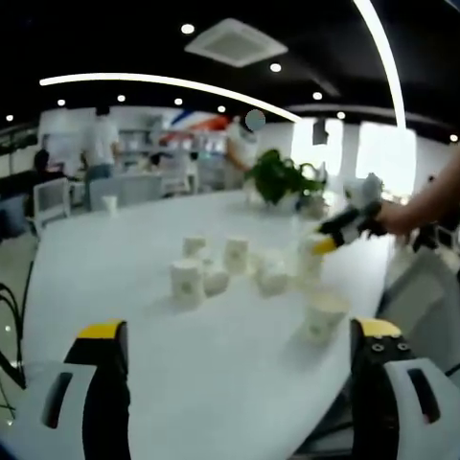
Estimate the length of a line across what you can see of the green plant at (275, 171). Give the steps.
Physical span ≈ 26.7 cm
Opposite edges: (259, 157), (301, 194)
Span in pixels = √((301 - 259)² + (194 - 157)²) = 56 px
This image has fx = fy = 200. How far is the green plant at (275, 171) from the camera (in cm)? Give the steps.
Distance = focal length · physical span / span in pixels = 200 · 26.7 / 56 = 95.4 cm
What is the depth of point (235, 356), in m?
0.261
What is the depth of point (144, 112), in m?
4.047
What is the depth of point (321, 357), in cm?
25.1
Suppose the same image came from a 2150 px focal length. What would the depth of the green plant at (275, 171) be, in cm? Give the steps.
Distance = focal length · physical span / span in pixels = 2150 · 26.7 / 56 = 1025.1 cm
